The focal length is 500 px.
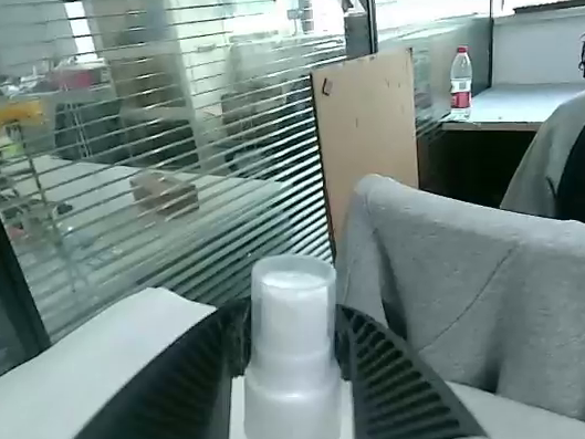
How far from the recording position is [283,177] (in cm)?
98.4

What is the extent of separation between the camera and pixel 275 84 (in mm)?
938

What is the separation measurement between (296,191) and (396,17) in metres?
0.52

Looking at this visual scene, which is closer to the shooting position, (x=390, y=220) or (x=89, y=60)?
(x=390, y=220)

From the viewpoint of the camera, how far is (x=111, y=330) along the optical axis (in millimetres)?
676

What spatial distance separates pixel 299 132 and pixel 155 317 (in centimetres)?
48.2

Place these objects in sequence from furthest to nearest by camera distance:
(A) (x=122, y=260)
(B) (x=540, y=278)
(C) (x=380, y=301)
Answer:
(A) (x=122, y=260)
(C) (x=380, y=301)
(B) (x=540, y=278)

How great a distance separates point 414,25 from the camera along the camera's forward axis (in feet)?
4.13

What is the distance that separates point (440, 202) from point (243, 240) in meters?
0.54

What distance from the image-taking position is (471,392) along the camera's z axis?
1.531 feet

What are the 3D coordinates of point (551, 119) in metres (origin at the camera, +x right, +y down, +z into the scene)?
(0.328, -0.126, 0.623)

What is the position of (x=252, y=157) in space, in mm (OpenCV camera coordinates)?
(-72, -113, 917)

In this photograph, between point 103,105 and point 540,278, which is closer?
point 540,278

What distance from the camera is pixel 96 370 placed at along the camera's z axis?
600mm

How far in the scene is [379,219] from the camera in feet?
1.59

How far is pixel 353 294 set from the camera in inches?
21.28

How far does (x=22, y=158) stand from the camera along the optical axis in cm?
62.8

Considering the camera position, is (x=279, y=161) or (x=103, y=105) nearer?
(x=103, y=105)

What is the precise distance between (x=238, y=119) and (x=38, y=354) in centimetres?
47.6

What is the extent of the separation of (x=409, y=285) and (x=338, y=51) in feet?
2.34

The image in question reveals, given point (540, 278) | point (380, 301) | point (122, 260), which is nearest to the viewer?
point (540, 278)

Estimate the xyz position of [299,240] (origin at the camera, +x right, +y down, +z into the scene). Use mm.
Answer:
(14, 44, 1047)

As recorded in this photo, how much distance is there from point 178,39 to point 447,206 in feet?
1.73
